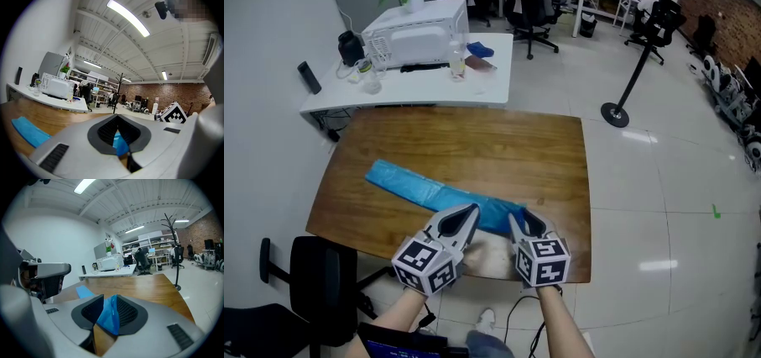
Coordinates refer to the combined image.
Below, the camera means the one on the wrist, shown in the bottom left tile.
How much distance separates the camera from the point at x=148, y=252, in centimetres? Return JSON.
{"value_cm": 240.3}
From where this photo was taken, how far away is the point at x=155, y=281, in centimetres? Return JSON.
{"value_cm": 28.8}
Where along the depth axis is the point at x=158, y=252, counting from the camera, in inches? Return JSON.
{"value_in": 102.0}
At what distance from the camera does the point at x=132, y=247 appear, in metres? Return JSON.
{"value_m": 3.316}
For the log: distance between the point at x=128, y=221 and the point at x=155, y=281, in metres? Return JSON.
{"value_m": 3.304}
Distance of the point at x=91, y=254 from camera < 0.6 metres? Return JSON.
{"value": false}
